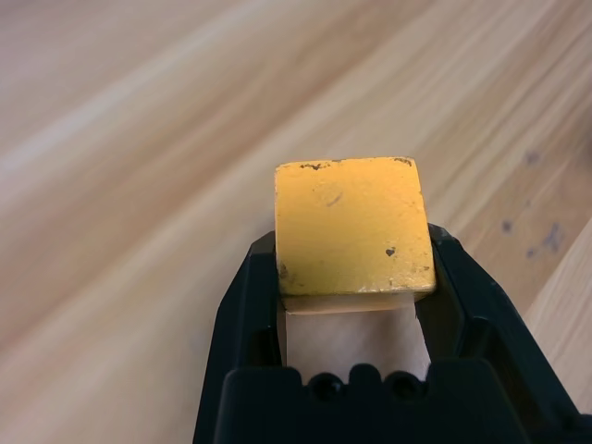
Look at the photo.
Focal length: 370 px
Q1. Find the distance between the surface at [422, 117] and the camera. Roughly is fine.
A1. 0.19 metres

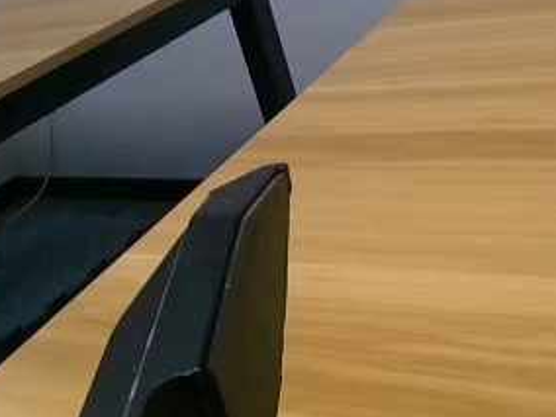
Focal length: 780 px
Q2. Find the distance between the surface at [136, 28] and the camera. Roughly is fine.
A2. 0.92 metres

